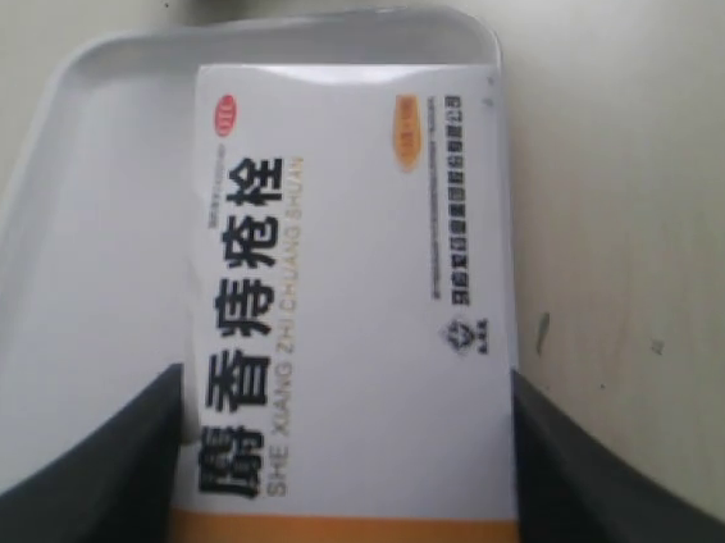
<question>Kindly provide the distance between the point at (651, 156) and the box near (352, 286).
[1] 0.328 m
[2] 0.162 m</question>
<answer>[2] 0.162 m</answer>
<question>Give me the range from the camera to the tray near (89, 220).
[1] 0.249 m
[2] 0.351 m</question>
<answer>[1] 0.249 m</answer>
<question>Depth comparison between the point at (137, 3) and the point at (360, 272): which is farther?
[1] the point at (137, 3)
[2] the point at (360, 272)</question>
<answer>[1] the point at (137, 3)</answer>
